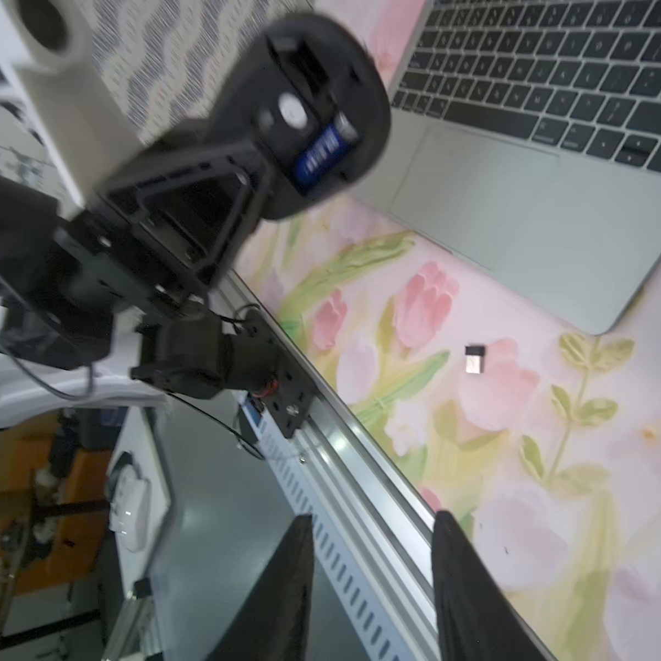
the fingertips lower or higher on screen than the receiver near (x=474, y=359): Lower.
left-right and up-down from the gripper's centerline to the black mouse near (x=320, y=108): 2.0 cm to the left and 9.3 cm up.
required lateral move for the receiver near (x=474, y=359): Right.
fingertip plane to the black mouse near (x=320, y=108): 9.5 cm.
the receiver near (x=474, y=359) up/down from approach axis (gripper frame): 6.4 cm down.
